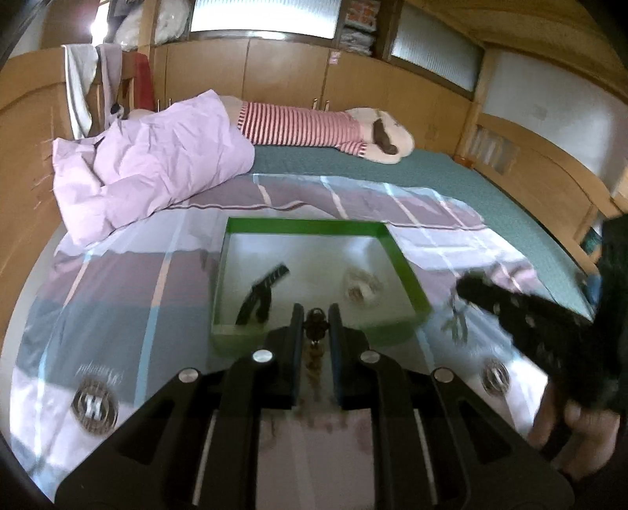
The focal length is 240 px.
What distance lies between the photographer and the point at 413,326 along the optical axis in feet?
0.960

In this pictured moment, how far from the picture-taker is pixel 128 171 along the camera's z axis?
0.395 metres

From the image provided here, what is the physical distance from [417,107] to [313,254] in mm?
1261

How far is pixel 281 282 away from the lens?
1.232 ft

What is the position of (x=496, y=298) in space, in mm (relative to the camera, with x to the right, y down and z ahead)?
(124, 33, 127)

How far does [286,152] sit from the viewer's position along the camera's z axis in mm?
844

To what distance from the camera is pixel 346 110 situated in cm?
100.3

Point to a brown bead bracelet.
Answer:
[315, 328]

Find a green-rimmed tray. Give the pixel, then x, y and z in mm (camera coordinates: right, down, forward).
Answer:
[306, 226], at (-12, -38, 405)

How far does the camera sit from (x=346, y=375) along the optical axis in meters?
0.072

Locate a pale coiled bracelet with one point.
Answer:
(360,286)

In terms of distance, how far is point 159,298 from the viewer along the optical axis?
307 mm

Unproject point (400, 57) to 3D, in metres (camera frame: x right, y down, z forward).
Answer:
(0.478, -1.062, 0.955)

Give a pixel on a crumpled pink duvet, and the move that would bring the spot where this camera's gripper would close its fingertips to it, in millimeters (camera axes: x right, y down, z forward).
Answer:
(149, 173), offset (-353, -199, 282)

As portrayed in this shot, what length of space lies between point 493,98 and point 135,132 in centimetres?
186.0

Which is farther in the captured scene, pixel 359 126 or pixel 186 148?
pixel 359 126

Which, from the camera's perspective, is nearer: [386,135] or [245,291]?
[245,291]

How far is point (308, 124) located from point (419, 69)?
84.5cm

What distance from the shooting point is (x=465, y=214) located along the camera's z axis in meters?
0.697

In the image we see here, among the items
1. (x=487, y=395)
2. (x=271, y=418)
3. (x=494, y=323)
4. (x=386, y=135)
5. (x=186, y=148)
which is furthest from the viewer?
(x=386, y=135)

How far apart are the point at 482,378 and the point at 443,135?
60.09 inches
